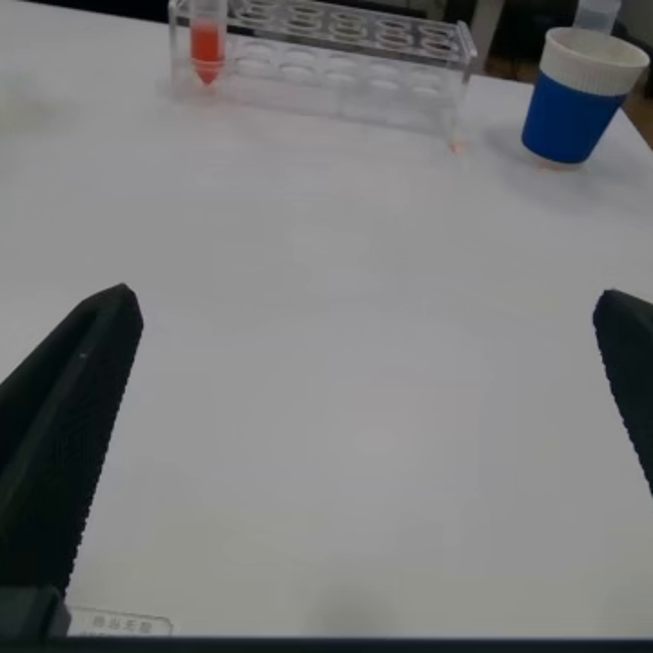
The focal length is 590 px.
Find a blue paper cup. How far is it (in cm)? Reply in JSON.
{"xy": [592, 66], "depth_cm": 43.1}
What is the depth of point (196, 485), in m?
0.25
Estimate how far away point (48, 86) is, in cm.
47.6
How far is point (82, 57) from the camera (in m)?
0.52
